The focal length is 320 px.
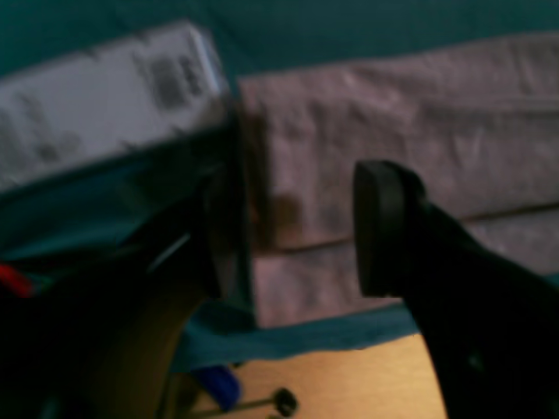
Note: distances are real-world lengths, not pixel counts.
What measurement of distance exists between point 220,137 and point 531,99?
15.9cm

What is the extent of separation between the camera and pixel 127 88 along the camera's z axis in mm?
150

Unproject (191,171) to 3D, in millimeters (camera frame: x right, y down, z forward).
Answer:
(-45, -20, 169)

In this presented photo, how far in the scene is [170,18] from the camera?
0.160 m

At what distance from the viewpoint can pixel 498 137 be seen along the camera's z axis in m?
0.154

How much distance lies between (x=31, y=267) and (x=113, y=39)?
12.7cm

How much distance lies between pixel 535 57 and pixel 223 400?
0.258 m

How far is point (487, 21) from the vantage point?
6.07 inches

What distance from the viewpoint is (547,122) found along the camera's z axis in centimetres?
15.2

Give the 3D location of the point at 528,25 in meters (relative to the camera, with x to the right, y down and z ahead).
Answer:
(0.130, -0.096, 0.153)

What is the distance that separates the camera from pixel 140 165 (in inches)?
6.63

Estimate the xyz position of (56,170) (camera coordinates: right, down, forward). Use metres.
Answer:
(-0.103, -0.018, 0.157)

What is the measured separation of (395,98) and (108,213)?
15.7 cm

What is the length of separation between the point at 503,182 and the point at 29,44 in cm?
24.8

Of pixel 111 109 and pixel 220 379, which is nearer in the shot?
pixel 111 109

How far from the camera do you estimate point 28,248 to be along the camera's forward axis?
0.178 metres

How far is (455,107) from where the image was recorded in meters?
0.152

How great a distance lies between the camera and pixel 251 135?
0.155 m

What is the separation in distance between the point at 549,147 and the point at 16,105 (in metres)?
0.263
